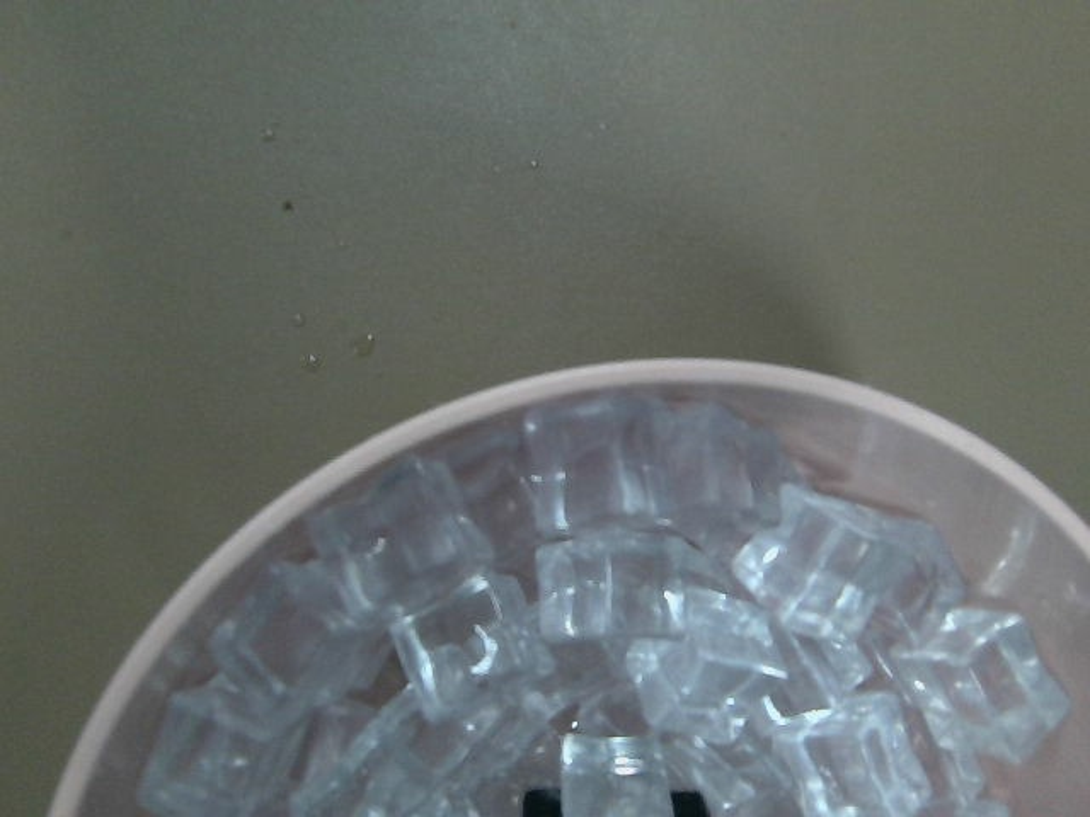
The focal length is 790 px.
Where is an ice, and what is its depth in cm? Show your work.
Position in the image: (978, 679)
Opposite edges: (942, 621), (1029, 755)
Size in the image = √((1029 - 942)² + (755 - 621)²) = 160 px
Actual size ≈ 3.4 cm
Distance = focal length × actual size / size in the image = 790 × 3.4 / 160 = 16.8 cm
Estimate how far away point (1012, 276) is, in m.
0.230
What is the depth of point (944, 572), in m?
0.165
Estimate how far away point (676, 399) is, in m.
0.134
